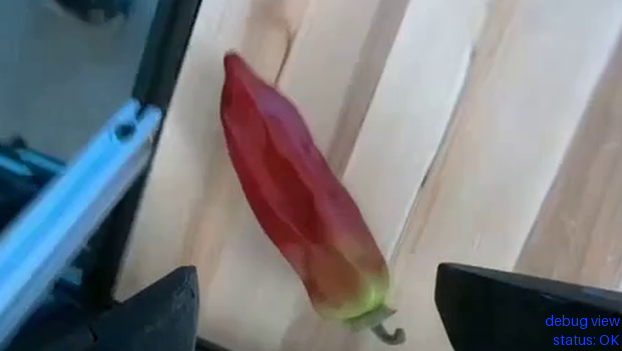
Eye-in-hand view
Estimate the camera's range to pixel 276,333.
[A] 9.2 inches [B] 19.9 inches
A
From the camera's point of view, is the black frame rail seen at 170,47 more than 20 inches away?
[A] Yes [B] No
B
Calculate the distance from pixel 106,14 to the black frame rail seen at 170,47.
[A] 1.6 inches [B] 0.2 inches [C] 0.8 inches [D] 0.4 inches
A
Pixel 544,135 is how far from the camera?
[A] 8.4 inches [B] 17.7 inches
A
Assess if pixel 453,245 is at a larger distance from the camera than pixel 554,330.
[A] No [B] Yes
B
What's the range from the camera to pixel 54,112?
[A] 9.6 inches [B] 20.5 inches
A
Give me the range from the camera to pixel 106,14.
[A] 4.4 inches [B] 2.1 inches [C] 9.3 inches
C
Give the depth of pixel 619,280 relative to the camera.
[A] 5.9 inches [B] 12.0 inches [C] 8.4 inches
C
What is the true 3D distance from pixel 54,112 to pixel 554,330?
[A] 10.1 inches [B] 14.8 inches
A
